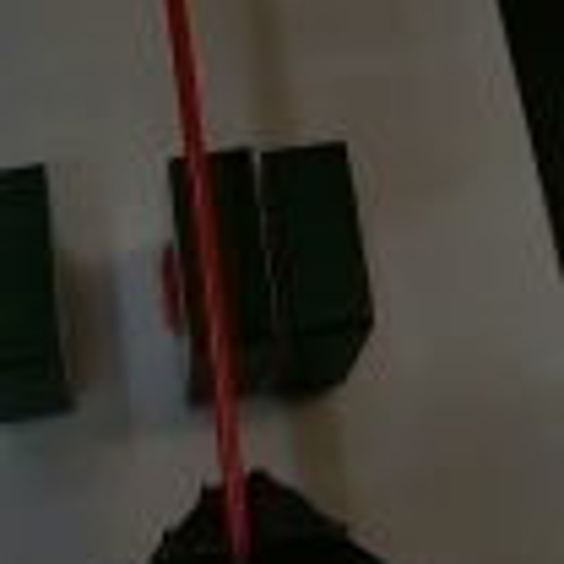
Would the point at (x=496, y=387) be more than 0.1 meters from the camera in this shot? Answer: yes
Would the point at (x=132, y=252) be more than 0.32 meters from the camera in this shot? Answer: no
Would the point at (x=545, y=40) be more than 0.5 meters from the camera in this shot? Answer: no
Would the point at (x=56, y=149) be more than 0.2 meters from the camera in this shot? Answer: yes
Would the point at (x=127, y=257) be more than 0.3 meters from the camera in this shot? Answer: no
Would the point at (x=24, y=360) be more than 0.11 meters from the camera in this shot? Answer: yes
